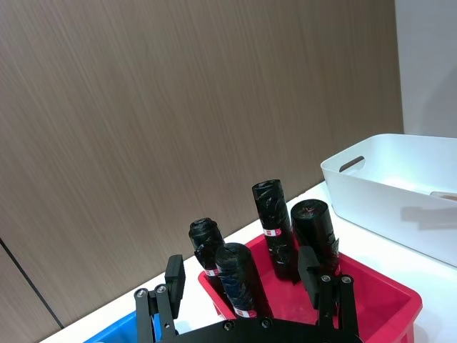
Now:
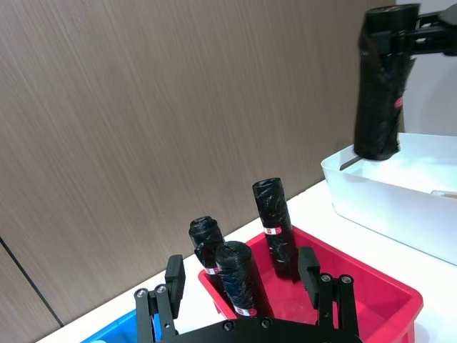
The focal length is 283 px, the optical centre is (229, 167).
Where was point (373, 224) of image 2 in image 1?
[373, 225]
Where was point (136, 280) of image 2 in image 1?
[137, 282]
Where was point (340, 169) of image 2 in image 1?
[340, 171]
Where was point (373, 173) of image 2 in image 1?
[373, 174]
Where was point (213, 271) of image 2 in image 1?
[213, 273]
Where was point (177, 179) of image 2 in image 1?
[177, 181]
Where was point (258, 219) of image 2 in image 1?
[258, 220]
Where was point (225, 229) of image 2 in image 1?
[225, 231]
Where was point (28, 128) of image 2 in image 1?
[29, 130]
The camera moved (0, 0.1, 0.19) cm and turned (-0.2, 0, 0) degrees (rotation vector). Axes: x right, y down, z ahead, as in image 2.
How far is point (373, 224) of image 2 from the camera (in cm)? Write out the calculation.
In image 1: (373, 225)
Lens distortion: small
With the camera's turn undone = (373, 225) rotated by (0.2, 0, 0) degrees = (373, 224)
Parallax in x = 373 - 373 = 0 px, too small to triangulate
Estimated depth: about 49.8 cm
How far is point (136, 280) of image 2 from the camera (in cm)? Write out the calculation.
In image 1: (137, 282)
Lens distortion: small
With the camera's turn undone = (137, 282) rotated by (0.2, 0, 0) degrees = (137, 281)
Parallax in x = 137 - 136 = 1 px, too small to triangulate
Estimated depth: about 56.4 cm
